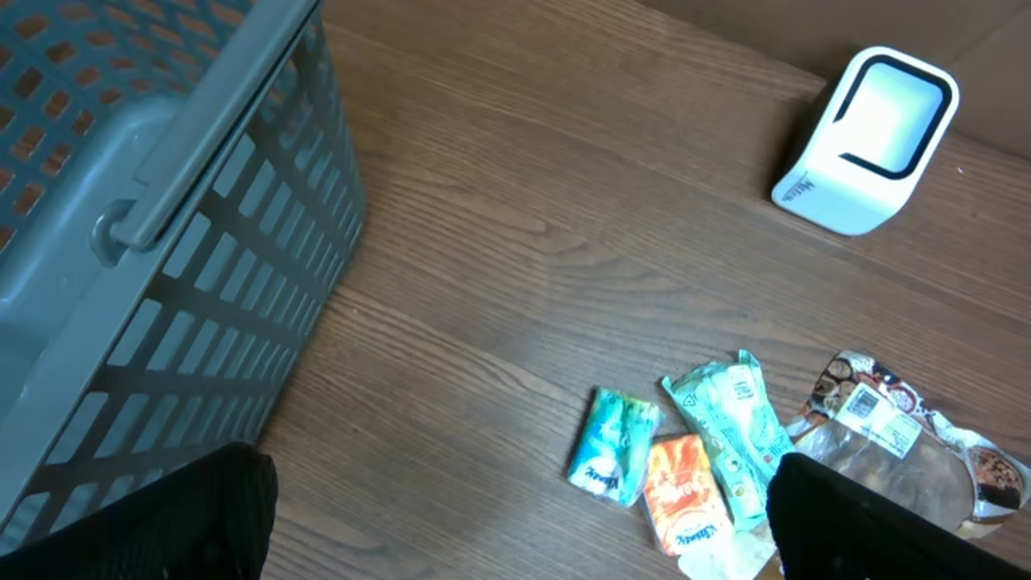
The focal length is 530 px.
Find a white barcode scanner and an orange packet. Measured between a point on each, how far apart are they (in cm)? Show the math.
White barcode scanner: pixel (846, 186), depth ~ 41.1 cm
Orange packet: pixel (682, 490), depth ~ 38.0 cm
Offset across the image ~ 26.9 cm
Depth offset = 41.1 - 38.0 = 3.1 cm
Distance = sqrt(offset across the image**2 + depth offset**2) = sqrt(26.9**2 + 3.1**2) = 27.1 cm
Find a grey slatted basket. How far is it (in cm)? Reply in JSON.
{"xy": [184, 198], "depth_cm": 16.3}
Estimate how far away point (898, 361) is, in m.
0.44
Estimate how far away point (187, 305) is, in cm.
21.1
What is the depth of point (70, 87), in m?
0.37
